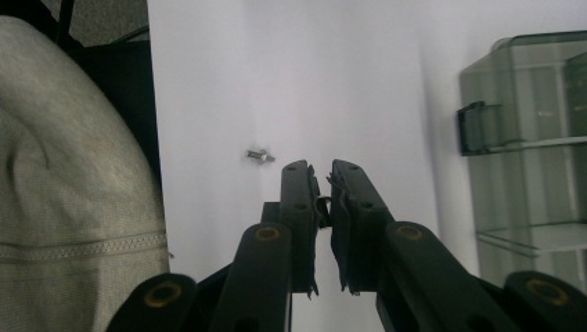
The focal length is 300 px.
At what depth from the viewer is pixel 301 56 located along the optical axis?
6.78 inches

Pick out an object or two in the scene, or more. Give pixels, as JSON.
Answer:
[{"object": "smoky clear-plastic compartment box", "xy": [532, 139]}]

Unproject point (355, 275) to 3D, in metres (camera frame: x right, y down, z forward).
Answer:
(0.017, 0.029, 0.080)

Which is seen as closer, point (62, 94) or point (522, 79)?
point (522, 79)

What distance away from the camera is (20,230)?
0.585ft

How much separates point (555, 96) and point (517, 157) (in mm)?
78

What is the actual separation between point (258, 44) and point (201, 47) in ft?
0.105

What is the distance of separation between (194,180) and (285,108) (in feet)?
0.215

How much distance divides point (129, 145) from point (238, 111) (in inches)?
4.08

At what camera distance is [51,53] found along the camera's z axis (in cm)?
22.4

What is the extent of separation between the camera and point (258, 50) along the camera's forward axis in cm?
17.1

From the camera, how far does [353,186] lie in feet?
0.296

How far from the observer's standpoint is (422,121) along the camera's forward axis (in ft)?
0.576

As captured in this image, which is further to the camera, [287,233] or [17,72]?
[17,72]

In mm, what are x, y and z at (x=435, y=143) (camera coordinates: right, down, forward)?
(83, -13, 176)

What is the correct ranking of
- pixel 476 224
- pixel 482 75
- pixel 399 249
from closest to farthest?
pixel 399 249, pixel 482 75, pixel 476 224

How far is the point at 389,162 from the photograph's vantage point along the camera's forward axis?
17.4 centimetres

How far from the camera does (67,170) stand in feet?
0.668
